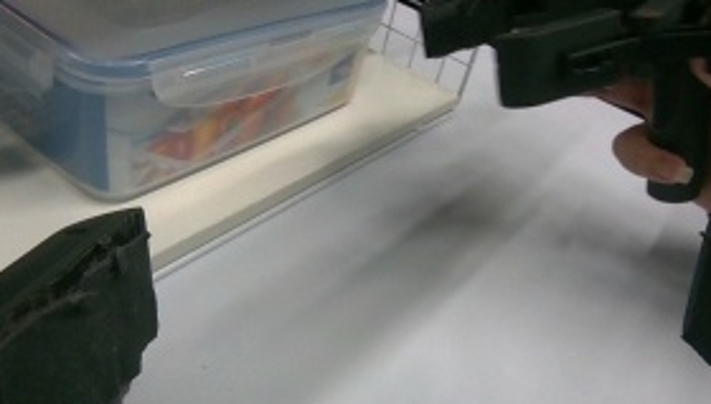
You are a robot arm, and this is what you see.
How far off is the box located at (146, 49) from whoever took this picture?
About 208 millimeters
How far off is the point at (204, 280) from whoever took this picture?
About 234 millimeters
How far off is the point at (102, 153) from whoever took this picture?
About 222 millimeters
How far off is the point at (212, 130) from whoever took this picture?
About 257 millimeters
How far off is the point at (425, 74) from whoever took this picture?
About 440 millimeters
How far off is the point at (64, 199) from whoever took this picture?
About 235 millimeters
